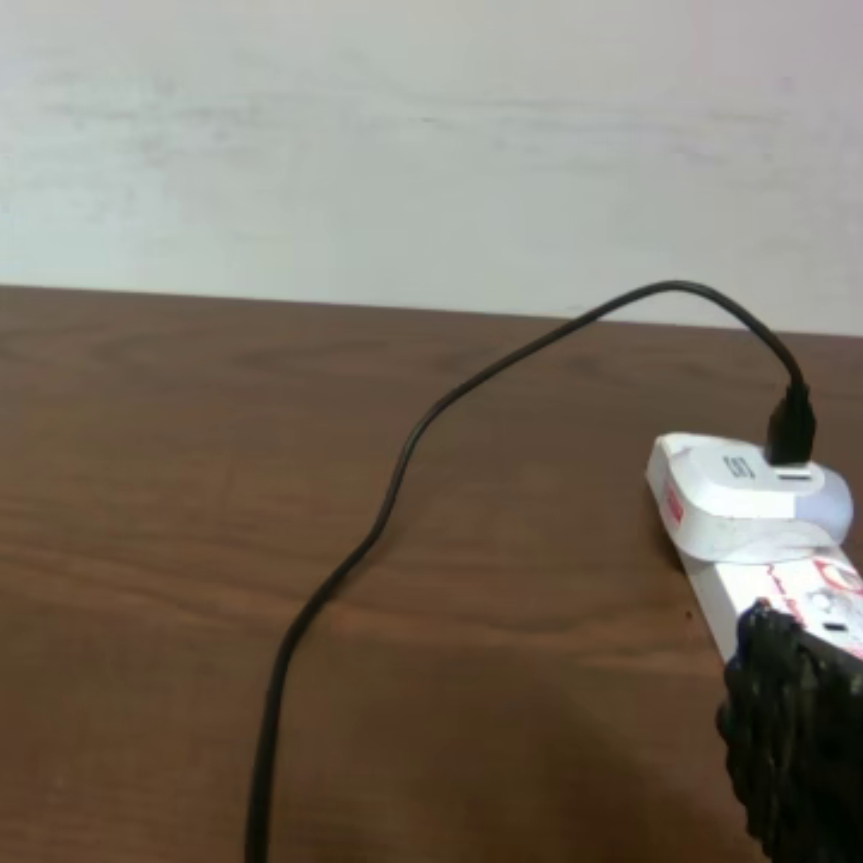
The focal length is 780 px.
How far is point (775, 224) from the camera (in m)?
0.548
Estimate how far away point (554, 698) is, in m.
0.295
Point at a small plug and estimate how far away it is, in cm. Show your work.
Position in the image: (792, 423)
Endpoints: (786, 463), (799, 385)
Size in pixels = √((799 − 786)² + (463 − 385)²) = 79 px
Actual size ≈ 3.4 cm
Depth = focal length × actual size ÷ size in pixels = 780 × 3.4 ÷ 79 = 33.6 cm
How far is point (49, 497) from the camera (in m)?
0.400
